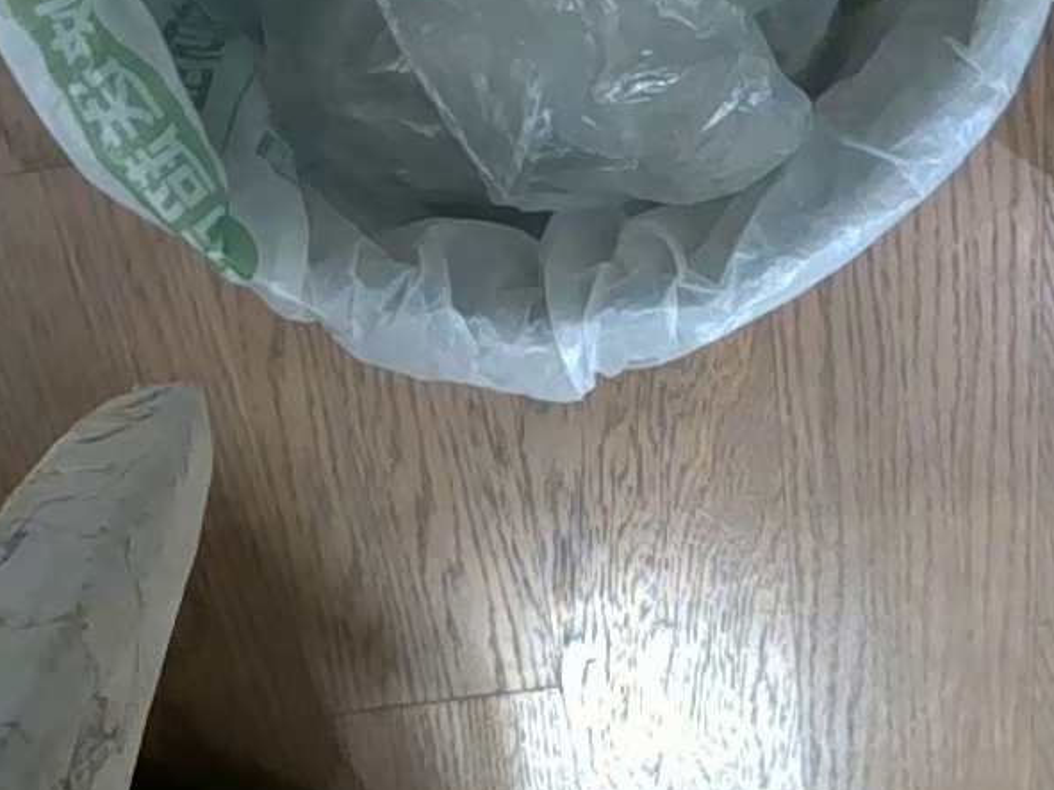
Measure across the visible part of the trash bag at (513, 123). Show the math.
Real size ≈ 18.3 cm
Endpoints: (47, 123), (992, 123)
Size in pixels = 992 - 47 = 945 px
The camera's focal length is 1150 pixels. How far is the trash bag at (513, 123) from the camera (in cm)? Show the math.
Depth = focal length × real size / size in pixels = 1150 × 18.3 / 945 = 22.3 cm
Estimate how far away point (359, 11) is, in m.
0.238
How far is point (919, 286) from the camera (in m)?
0.550
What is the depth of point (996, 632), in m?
0.621
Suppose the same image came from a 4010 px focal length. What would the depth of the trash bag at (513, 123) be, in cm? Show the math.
Depth = focal length × real size / size in pixels = 4010 × 18.3 / 945 = 77.7 cm
